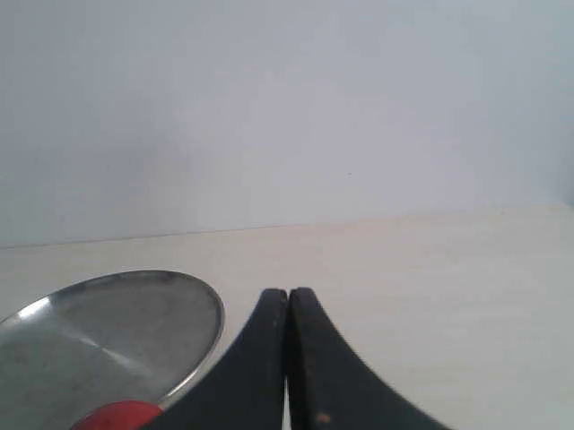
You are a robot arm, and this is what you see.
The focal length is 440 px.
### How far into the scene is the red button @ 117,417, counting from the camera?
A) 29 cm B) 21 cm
A)

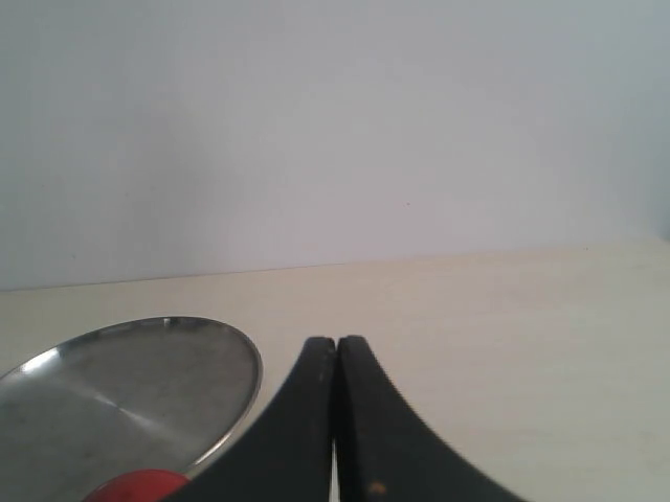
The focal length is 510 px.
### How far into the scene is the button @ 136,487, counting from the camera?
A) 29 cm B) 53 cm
A)

